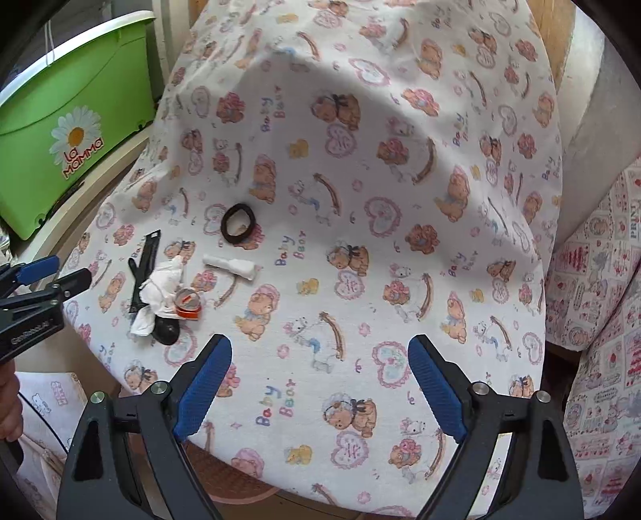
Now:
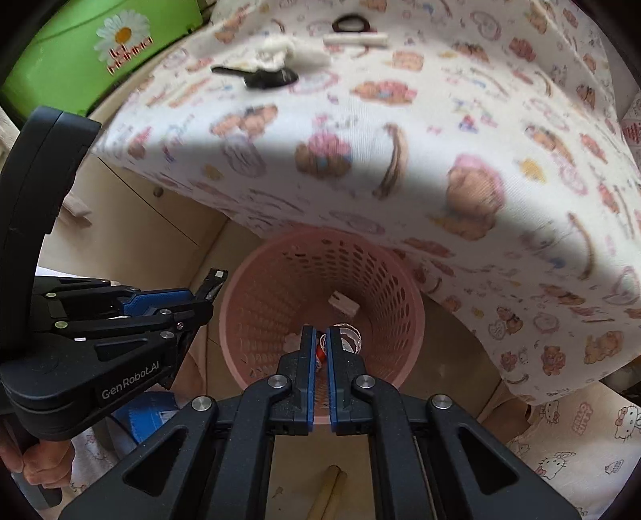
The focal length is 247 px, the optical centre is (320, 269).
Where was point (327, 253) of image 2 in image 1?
hidden
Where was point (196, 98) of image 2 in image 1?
[114, 312]
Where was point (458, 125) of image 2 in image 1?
[255, 421]
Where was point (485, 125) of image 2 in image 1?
[279, 417]
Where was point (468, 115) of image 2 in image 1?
[270, 407]
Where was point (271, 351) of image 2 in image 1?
hidden
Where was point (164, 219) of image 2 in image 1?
hidden
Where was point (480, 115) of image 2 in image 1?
[282, 404]
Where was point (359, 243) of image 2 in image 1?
hidden
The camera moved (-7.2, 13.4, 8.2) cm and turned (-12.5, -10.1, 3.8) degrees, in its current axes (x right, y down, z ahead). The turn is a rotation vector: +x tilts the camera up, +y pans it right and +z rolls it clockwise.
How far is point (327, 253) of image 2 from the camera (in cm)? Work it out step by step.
Match in image 1: hidden, so can't triangulate
Depth by eye ≈ 35.4 cm
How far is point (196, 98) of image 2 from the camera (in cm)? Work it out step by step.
Match in image 1: (114, 312)
Lens distortion: too large to triangulate
Depth by eye ≈ 12.8 cm
